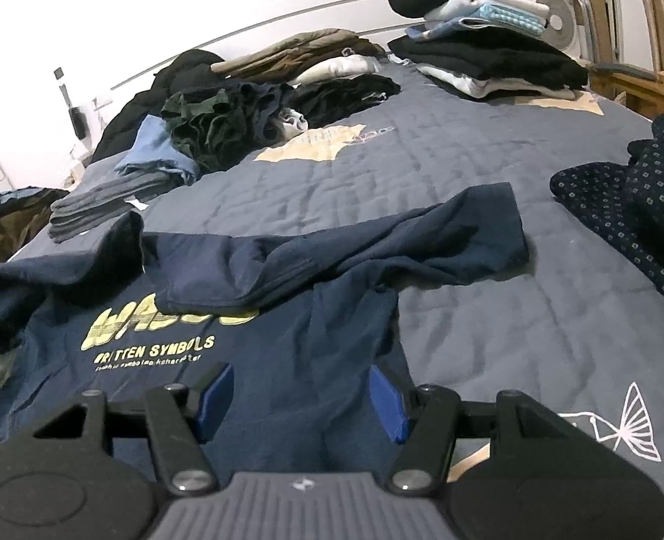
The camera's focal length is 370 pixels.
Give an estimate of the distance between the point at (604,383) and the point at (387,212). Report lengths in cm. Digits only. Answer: 28.3
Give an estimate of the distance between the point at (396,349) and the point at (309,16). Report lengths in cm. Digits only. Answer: 155.1
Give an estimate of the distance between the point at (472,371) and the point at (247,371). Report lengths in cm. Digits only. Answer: 16.0
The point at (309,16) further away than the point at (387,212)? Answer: yes
